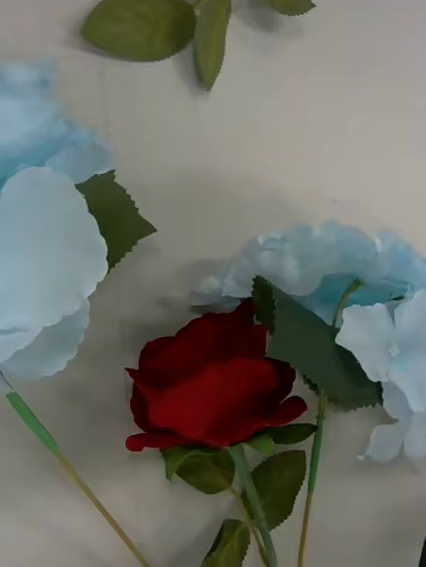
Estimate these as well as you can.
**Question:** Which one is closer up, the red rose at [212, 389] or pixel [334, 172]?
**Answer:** the red rose at [212, 389]

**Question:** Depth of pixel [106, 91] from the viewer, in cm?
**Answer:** roughly 27.6 cm

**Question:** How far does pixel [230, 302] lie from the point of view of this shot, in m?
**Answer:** roughly 0.275 m

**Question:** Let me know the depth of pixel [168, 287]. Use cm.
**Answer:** roughly 27.8 cm

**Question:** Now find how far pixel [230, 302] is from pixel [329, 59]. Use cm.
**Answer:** roughly 20.9 cm

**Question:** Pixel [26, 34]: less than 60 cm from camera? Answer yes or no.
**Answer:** yes

